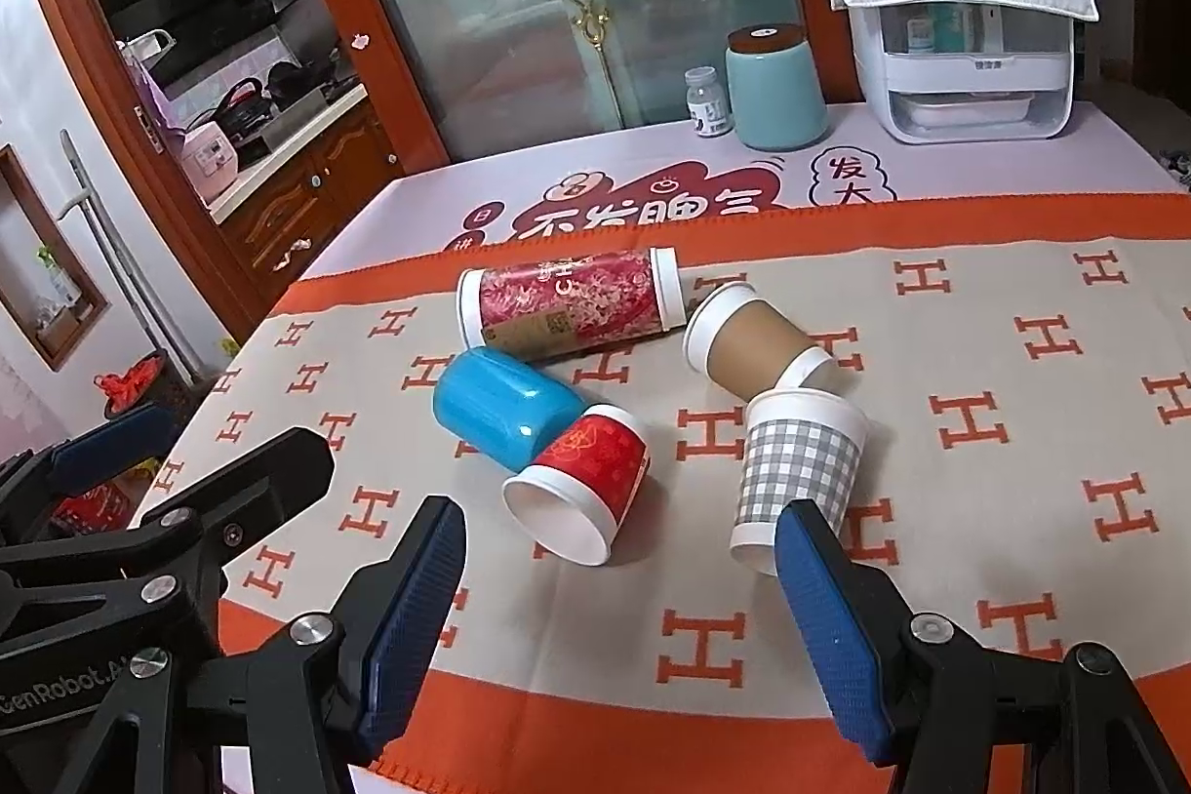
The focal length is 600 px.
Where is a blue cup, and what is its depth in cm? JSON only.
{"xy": [501, 409], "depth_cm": 39.6}
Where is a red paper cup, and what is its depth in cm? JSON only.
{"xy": [581, 482], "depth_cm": 32.5}
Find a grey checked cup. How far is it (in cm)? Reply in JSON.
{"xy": [796, 477], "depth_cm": 29.0}
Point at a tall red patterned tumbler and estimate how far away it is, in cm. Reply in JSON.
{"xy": [570, 304], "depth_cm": 45.0}
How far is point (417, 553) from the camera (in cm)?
10.1
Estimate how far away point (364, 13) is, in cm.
76.6
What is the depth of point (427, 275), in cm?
67.6
